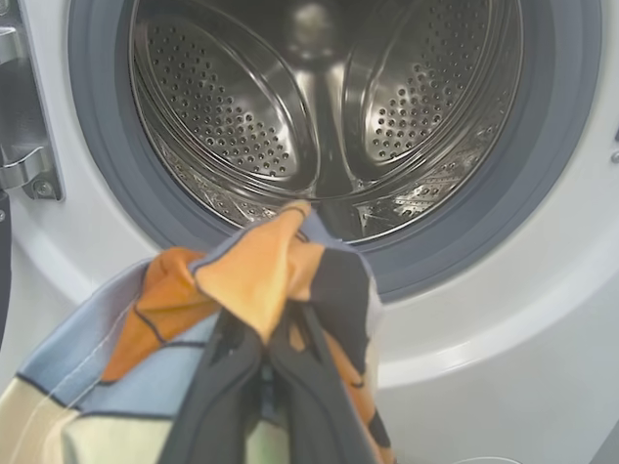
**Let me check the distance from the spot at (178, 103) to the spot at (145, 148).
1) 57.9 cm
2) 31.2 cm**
2

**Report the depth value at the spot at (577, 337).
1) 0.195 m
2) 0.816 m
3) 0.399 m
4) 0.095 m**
3

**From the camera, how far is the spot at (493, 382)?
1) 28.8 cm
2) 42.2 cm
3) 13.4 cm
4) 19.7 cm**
2

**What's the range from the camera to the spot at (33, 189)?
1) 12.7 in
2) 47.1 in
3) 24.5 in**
1

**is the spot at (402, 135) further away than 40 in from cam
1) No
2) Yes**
1

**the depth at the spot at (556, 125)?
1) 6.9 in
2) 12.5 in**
2

